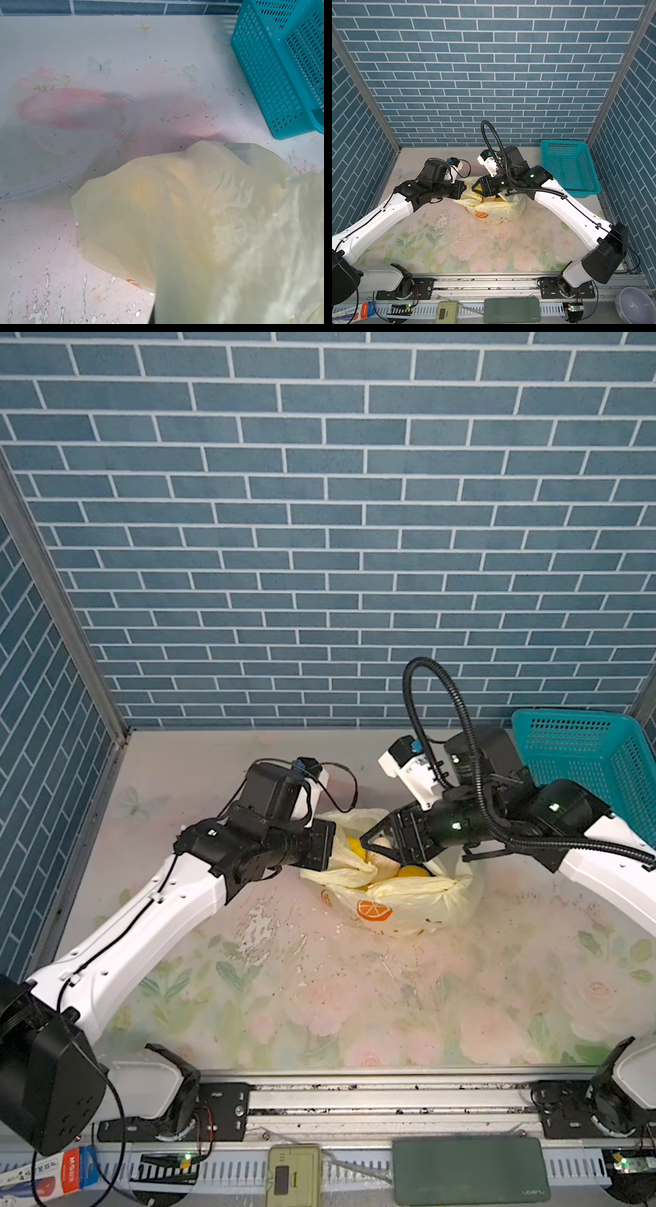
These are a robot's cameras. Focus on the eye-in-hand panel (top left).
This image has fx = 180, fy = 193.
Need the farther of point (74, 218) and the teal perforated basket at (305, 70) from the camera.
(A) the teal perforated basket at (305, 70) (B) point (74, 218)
A
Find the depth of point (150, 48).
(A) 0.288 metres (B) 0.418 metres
B
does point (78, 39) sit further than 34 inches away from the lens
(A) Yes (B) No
B
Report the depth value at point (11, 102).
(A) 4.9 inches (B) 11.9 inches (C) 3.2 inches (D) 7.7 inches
B
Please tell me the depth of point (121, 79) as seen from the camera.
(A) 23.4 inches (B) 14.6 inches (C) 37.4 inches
B
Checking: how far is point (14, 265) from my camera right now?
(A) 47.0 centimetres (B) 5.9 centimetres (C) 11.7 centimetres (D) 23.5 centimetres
D
